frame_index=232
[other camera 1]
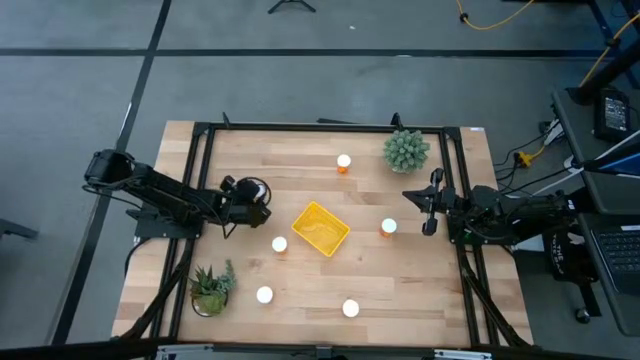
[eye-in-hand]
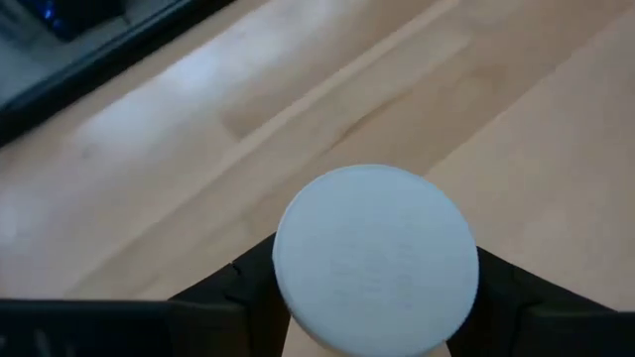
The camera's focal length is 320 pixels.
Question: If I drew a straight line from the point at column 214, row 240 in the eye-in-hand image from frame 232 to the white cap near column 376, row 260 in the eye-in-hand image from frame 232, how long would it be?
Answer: 10 centimetres

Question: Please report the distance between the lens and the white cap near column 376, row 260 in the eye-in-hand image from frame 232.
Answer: 7 centimetres

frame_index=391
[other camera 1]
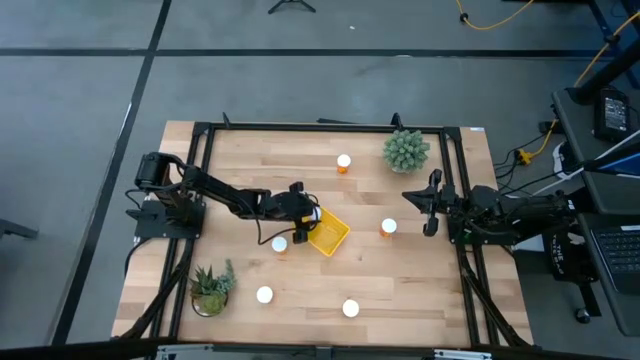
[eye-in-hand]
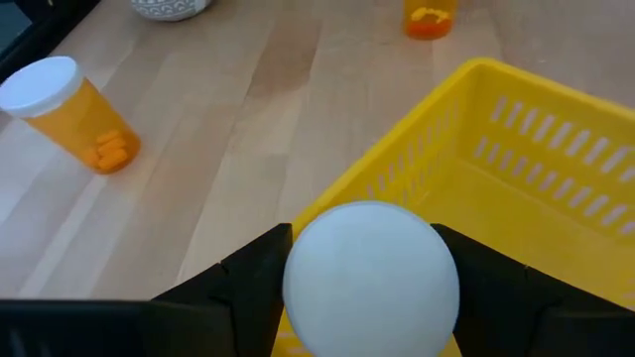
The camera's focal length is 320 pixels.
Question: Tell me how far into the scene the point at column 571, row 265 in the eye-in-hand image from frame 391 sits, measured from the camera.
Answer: 14 centimetres

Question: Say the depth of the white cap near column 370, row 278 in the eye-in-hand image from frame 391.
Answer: 8 centimetres

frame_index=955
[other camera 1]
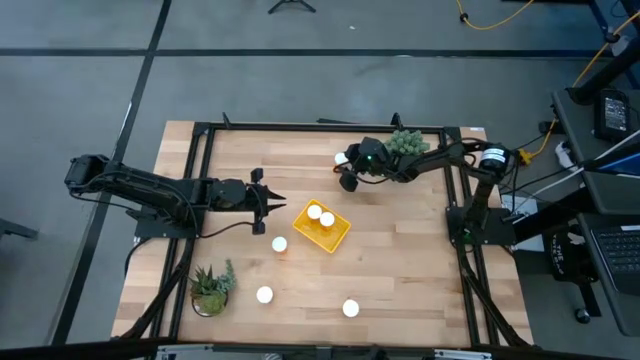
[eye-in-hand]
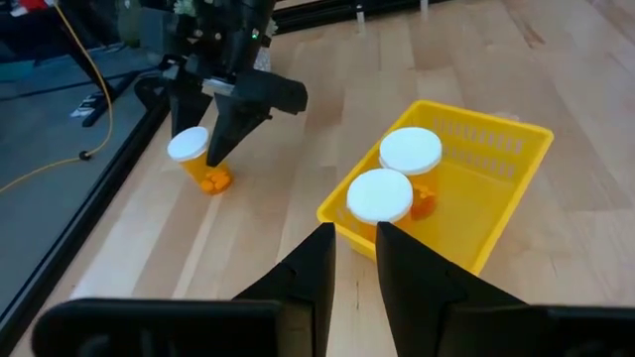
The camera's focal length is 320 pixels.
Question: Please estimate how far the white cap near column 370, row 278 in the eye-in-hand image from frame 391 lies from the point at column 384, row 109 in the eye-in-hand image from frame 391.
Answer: 16 centimetres

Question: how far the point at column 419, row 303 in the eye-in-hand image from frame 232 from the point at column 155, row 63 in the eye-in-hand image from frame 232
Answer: 24 centimetres

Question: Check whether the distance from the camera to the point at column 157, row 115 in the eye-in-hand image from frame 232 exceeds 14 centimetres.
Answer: yes

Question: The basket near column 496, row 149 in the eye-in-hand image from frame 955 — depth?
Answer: 26 centimetres

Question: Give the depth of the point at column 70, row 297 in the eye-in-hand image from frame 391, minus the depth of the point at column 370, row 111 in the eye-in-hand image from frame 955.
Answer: -21 centimetres

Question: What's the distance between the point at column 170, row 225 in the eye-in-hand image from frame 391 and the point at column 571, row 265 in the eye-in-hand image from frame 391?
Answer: 21 centimetres

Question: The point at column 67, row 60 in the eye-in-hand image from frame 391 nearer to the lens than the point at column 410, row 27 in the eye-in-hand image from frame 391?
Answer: yes

